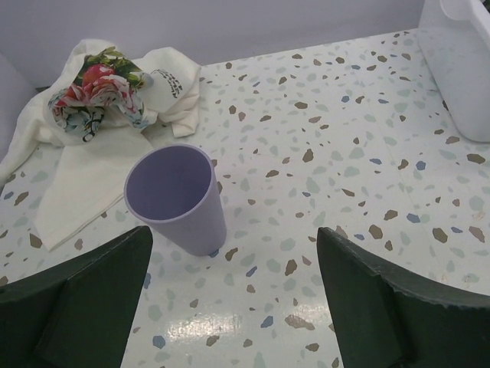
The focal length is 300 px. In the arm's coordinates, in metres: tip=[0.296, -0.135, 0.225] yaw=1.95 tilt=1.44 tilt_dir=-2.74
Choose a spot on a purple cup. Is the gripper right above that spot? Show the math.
Purple cup: pixel (171, 188)
Where the gripper would land: (269, 318)
Error right in the picture: about -0.098 m
Error up in the picture: about 0.123 m
Picture right, in the arm's axes = (cos(yaw), sin(yaw)) = (cos(1.95), sin(1.95)) = (-0.370, 0.929)
Picture up, in the arm's axes = (-sin(yaw), cos(yaw)) = (-0.929, -0.370)
Move = error right * picture right + error up * picture up = -0.098 * (-0.370, 0.929) + 0.123 * (-0.929, -0.370) = (-0.078, -0.137) m
New position = tip + move = (0.296, -0.135) + (-0.078, -0.137) = (0.218, -0.272) m
Distance to move = sqrt((-0.078)^2 + (-0.137)^2) = 0.158 m
Lined up (within 0.02 m)? 0.158 >= 0.02, so no
